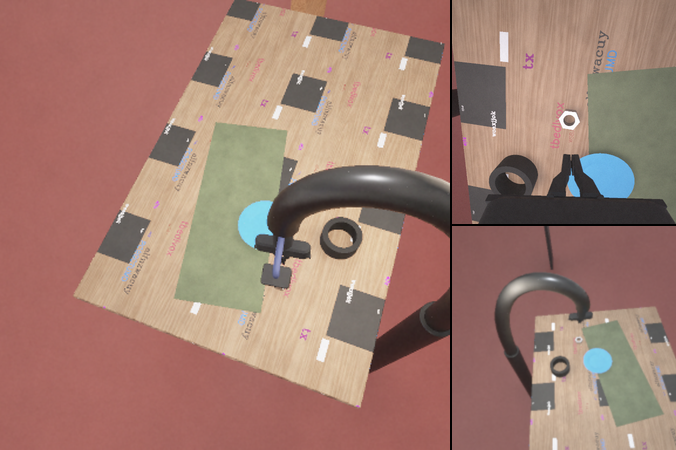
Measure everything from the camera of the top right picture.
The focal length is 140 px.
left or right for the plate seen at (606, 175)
right
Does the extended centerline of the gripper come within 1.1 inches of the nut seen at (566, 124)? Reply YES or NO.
NO
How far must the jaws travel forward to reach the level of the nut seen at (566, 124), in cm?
15.1
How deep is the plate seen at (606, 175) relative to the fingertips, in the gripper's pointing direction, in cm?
12.6
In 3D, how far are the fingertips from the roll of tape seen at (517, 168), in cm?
20.7
